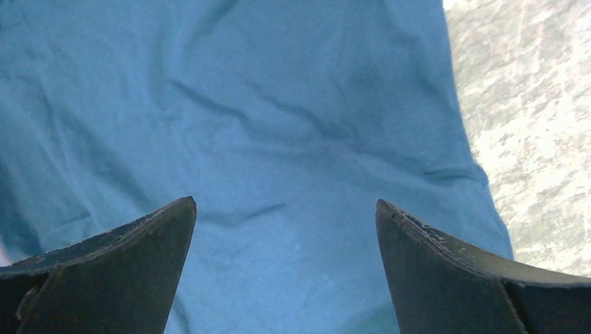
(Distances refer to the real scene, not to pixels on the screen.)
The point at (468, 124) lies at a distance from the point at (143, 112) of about 28.2 cm.
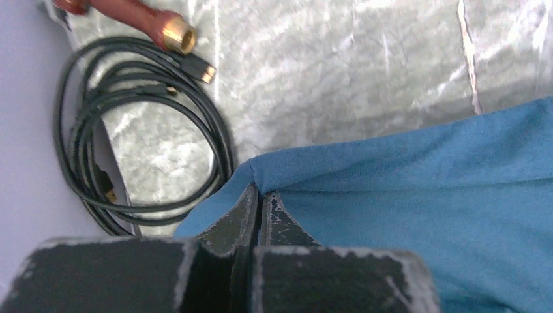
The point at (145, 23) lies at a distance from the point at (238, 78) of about 7.2 cm.
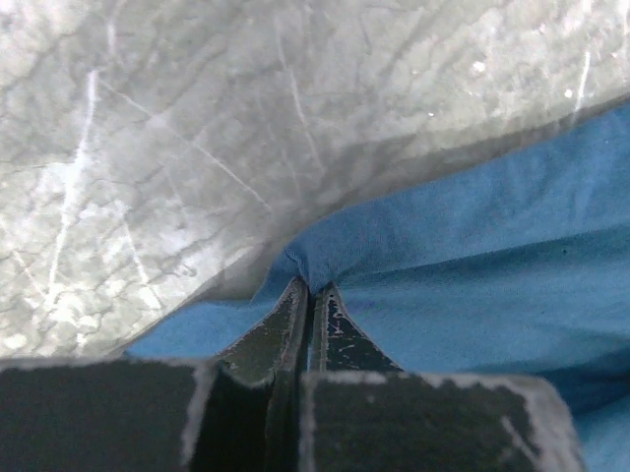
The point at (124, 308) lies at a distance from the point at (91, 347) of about 2.7 cm.
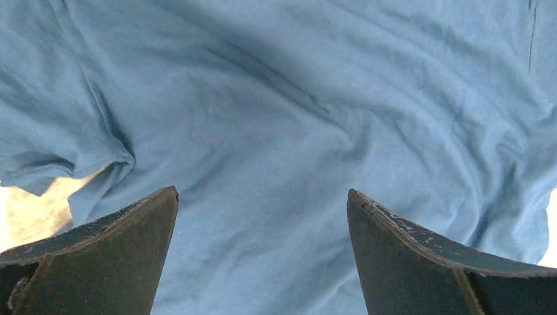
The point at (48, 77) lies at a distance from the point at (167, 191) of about 15.7 cm.
